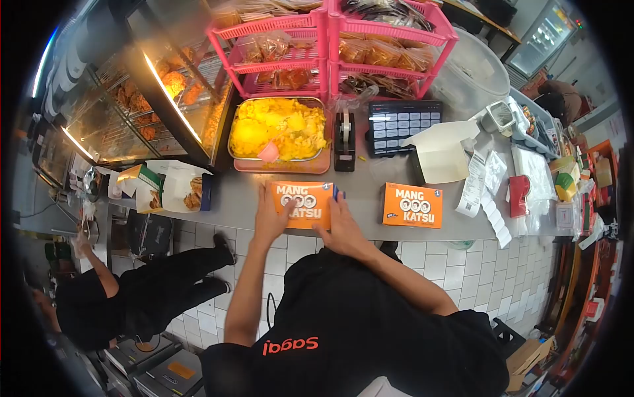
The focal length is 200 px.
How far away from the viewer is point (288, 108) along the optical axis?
1.755ft

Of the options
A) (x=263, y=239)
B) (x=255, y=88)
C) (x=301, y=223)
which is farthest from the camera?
(x=255, y=88)

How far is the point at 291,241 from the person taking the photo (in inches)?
54.85

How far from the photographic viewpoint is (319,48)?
0.403 m

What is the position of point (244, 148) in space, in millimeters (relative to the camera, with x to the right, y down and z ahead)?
(-231, -135, 561)

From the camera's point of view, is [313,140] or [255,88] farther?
[255,88]

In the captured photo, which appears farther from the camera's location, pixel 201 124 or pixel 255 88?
pixel 255 88

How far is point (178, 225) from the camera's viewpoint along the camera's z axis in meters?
1.357

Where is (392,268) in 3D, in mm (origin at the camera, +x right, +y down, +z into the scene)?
(142, 150, 376)

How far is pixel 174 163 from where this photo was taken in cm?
57.3

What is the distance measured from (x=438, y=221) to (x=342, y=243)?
0.288m

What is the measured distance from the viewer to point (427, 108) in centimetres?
51.3

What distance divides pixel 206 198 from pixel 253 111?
0.311 meters

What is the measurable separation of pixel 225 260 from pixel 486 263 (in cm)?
215.0

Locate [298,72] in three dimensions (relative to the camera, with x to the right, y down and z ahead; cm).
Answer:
(-8.1, -40.7, 59.3)

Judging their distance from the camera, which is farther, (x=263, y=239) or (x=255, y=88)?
(x=255, y=88)

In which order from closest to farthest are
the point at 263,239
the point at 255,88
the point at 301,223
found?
the point at 263,239, the point at 301,223, the point at 255,88

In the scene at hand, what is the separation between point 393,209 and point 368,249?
0.506 ft

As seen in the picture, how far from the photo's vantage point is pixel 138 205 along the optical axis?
577 mm

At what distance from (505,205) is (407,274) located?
57.0 cm

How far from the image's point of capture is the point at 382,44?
0.391 m

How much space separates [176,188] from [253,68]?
0.499 m

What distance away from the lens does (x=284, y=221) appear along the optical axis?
487 mm
